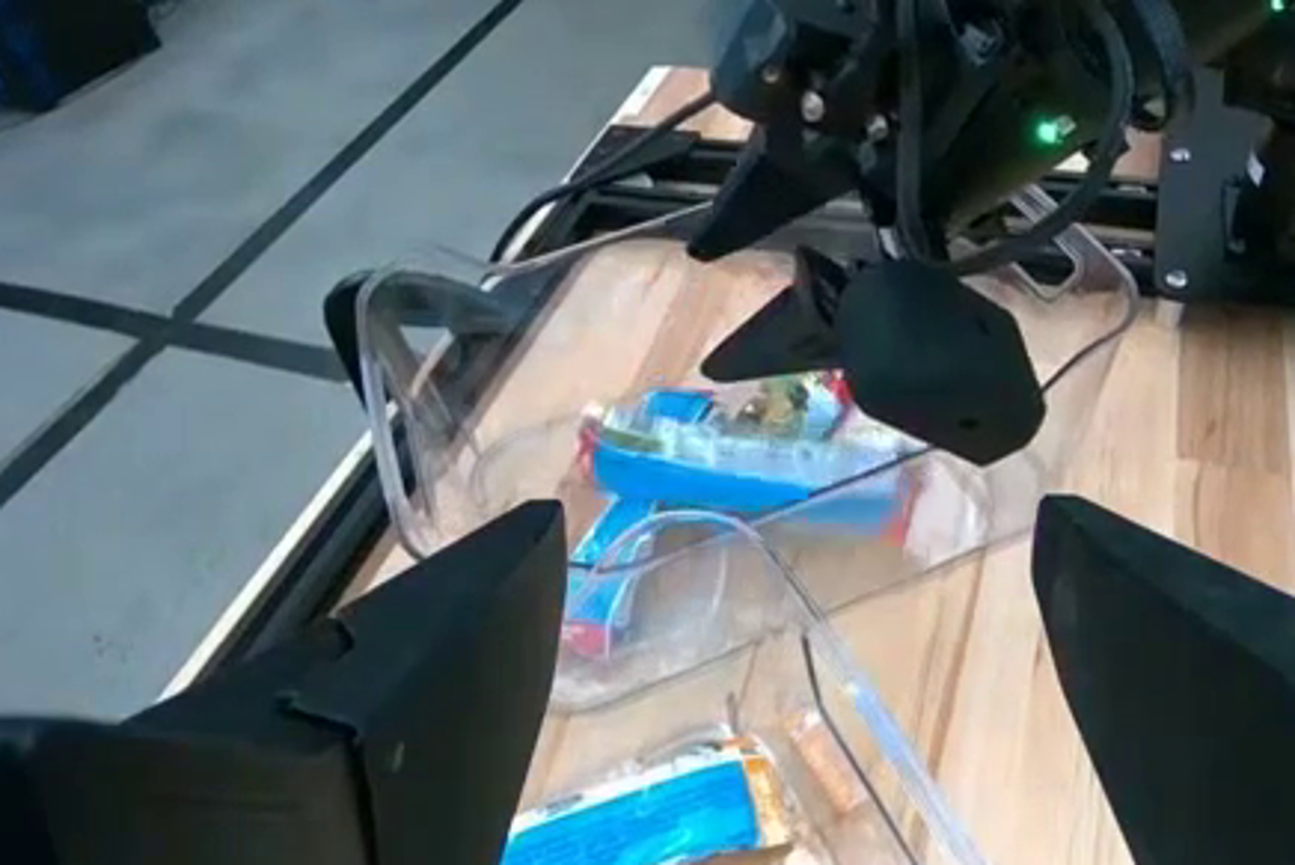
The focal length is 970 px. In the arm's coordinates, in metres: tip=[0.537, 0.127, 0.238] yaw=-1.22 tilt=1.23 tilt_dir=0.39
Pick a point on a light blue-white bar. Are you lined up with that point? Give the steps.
Light blue-white bar: pixel (640, 830)
Going straight down, the gripper lands: below the image
Offset right in the image ~ -0.057 m
Offset up in the image ~ 0.063 m
Image right, in the arm's axes = (cos(yaw), sin(yaw)) = (cos(-1.22), sin(-1.22)) = (0.344, -0.939)
Image up, in the arm's axes = (-sin(yaw), cos(yaw)) = (0.939, 0.344)
Move = offset right * image right + offset up * image up = -0.057 * (0.344, -0.939) + 0.063 * (0.939, 0.344) = (0.040, 0.075) m
Goal = tip + move = (0.537, 0.127) + (0.040, 0.075) = (0.577, 0.202) m
Length of the move = sqrt(0.040**2 + 0.075**2) = 0.085 m
Lined up (within 0.02 m)? 0.085 >= 0.02, so no
